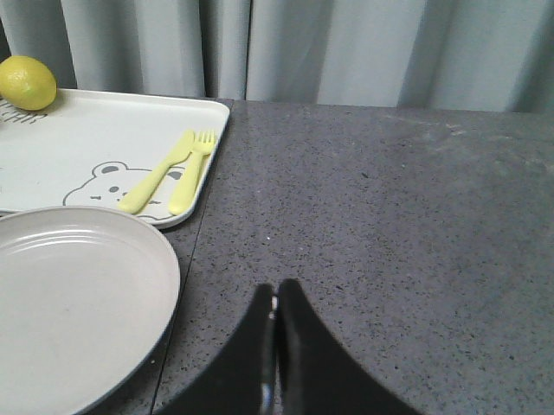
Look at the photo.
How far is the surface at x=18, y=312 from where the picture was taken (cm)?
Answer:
The depth of the surface at x=18, y=312 is 31 centimeters.
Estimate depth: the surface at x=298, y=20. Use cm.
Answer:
The camera sees the surface at x=298, y=20 at a depth of 60 centimeters.
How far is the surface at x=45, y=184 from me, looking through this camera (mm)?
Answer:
Along the camera's viewing axis, the surface at x=45, y=184 is 436 millimeters out.
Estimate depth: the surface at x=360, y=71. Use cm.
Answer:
The surface at x=360, y=71 appears at a camera distance of 64 centimeters.
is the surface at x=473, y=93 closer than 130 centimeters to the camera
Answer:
yes
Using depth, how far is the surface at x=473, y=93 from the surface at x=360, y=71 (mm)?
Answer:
Between the surface at x=473, y=93 and the surface at x=360, y=71, the distance is 181 millimeters.
